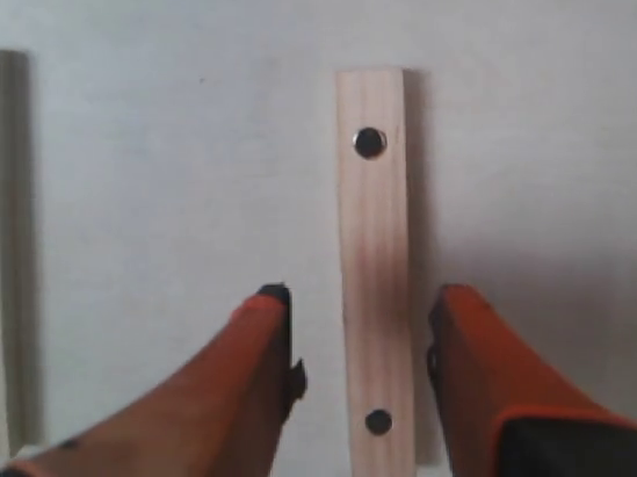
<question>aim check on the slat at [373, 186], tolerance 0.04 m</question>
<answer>yes</answer>
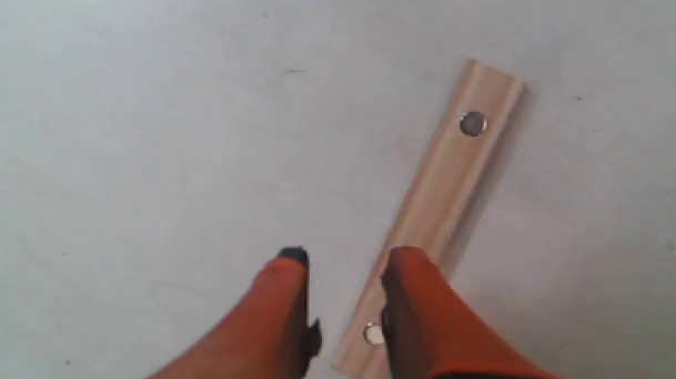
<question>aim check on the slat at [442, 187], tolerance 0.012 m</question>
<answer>no</answer>
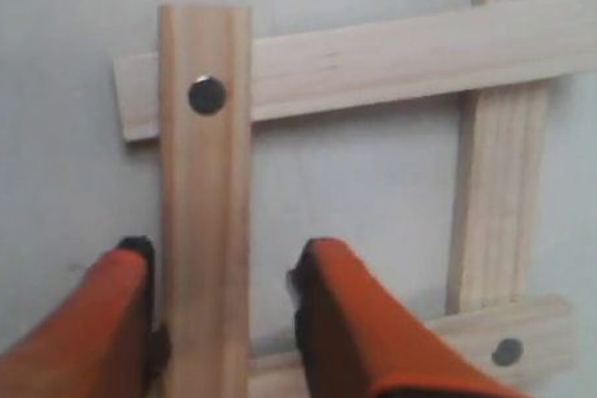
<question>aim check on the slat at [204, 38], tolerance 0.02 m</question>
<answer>no</answer>
